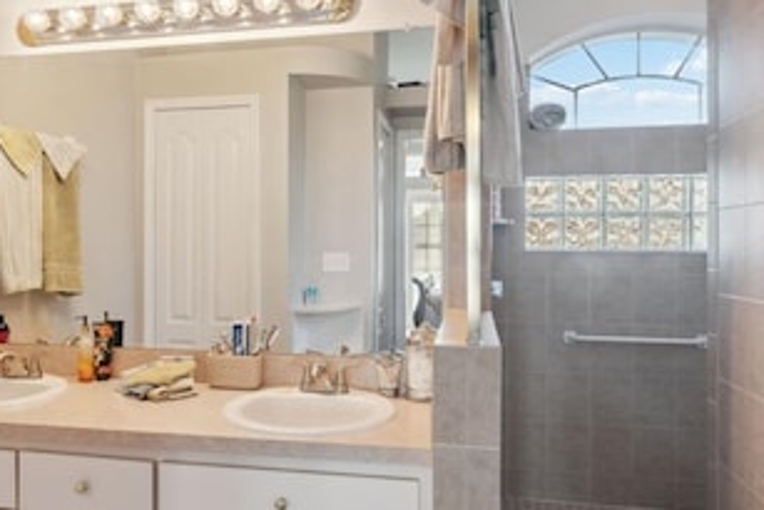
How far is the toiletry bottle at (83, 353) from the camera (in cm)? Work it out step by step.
Edge pixels: (84, 315), (85, 383)
Actual size ≈ 22.9 cm
Size in the image = √((85 - 84)² + (383 - 315)²) = 68 px
Focal length ≈ 680 px
Depth = focal length · actual size / size in the image = 680 · 22.9 / 68 = 229.0 cm
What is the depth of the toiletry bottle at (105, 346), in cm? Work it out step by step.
Edge pixels: (105, 312), (107, 380)
Actual size ≈ 23.3 cm
Size in the image = √((107 - 105)² + (380 - 312)²) = 68 px
Depth = focal length · actual size / size in the image = 680 · 23.3 / 68 = 233.0 cm
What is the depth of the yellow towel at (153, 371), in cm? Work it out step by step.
Edge pixels: (120, 376), (196, 365)
Actual size ≈ 23.7 cm
Size in the image = √((196 - 120)² + (376 - 365)²) = 77 px
Depth = focal length · actual size / size in the image = 680 · 23.7 / 77 = 209.3 cm
